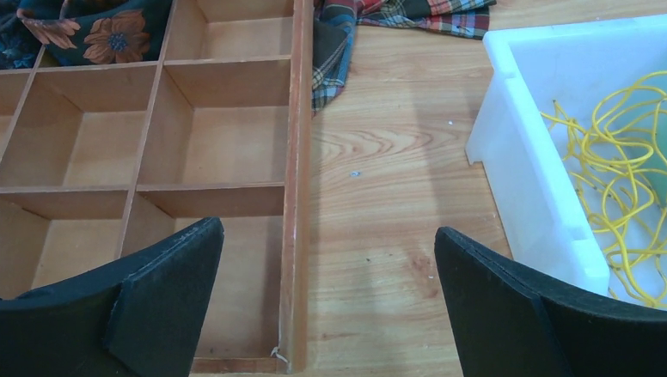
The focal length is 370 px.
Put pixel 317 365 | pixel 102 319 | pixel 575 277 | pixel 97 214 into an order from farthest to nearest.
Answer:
pixel 97 214 → pixel 317 365 → pixel 575 277 → pixel 102 319

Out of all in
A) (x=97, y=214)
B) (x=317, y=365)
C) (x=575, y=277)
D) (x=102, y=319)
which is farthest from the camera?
(x=97, y=214)

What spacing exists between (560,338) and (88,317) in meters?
0.09

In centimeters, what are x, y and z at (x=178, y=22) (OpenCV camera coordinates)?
(-10.6, -11.3, 24.9)

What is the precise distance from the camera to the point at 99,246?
0.755 feet

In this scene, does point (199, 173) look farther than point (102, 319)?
Yes

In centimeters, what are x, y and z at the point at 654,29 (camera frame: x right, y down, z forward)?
(17.6, -8.7, 20.2)

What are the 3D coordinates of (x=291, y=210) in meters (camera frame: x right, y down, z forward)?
(-0.020, 0.011, 0.182)

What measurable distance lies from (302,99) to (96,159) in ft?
0.51

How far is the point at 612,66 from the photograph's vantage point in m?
0.22

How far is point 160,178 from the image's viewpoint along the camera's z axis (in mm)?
219

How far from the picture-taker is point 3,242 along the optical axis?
20.5cm

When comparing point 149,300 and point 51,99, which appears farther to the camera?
point 51,99

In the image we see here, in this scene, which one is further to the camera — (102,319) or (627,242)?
(627,242)

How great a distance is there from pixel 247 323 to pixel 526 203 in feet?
0.53

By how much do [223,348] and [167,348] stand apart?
10.6 cm

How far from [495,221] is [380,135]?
0.324 ft

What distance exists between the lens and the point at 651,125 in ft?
0.75

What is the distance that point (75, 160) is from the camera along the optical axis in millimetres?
256

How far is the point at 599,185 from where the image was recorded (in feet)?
0.77

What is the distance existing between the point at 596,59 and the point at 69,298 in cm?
26.9

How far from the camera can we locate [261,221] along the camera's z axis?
0.756ft

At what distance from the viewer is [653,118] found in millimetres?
225
